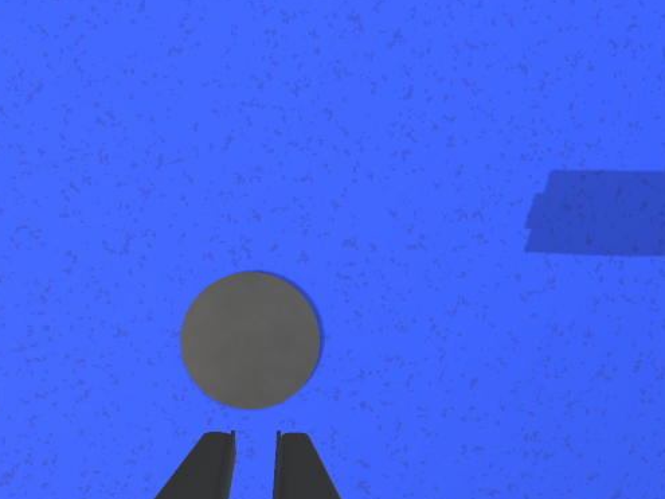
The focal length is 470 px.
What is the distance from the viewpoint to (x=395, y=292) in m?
0.314

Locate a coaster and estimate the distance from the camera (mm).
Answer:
[250,340], 304 mm

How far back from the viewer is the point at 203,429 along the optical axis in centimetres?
30.7

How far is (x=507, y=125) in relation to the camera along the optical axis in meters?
0.316

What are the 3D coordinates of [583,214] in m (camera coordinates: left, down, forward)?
(-0.165, -0.022, 0.322)

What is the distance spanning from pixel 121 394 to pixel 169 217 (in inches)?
4.81

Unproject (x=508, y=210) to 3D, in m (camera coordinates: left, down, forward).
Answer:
(-0.115, -0.025, 0.318)

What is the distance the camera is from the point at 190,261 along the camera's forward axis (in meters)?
0.303

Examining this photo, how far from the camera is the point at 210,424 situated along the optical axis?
30.7cm

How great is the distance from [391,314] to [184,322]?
0.136 metres

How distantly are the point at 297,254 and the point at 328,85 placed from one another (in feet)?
0.360

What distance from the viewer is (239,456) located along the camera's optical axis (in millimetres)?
310

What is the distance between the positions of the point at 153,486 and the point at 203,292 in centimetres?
13.7

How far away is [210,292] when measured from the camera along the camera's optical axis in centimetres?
30.1

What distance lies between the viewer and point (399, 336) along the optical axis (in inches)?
12.41
